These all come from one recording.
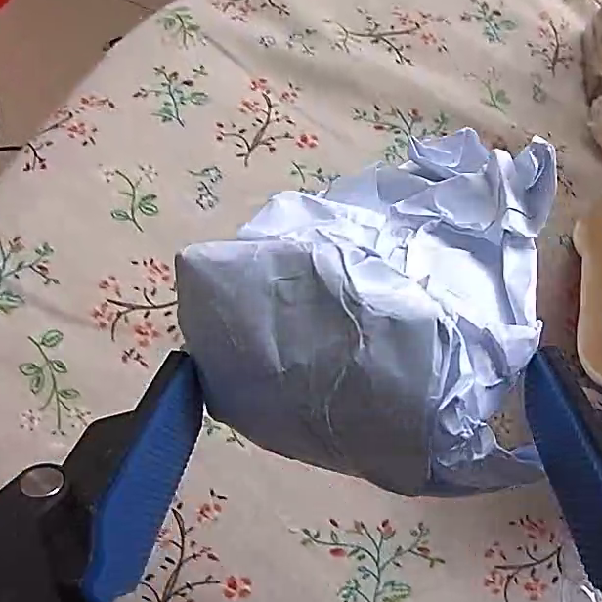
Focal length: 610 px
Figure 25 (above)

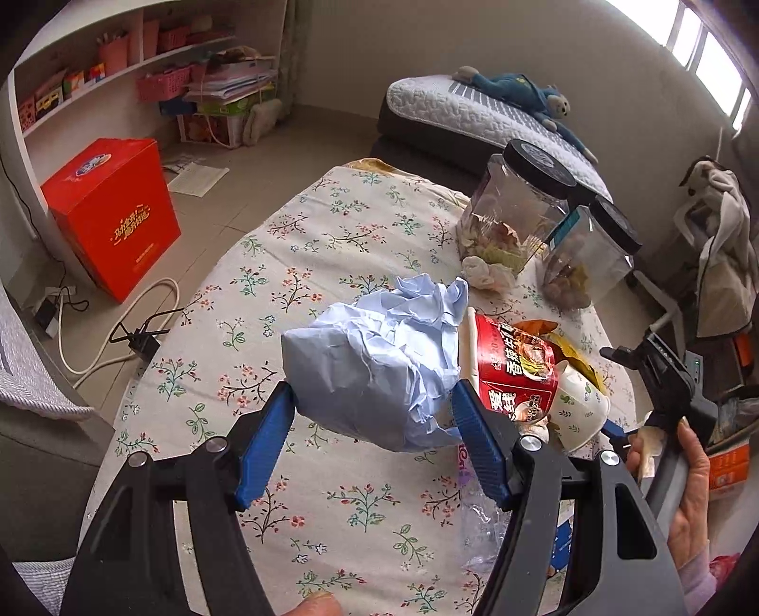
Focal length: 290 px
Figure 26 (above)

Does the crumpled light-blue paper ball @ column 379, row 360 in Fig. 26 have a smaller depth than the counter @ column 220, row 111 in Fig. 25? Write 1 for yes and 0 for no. 1
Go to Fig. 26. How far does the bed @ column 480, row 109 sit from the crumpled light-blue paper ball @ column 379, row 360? 61.8 cm.
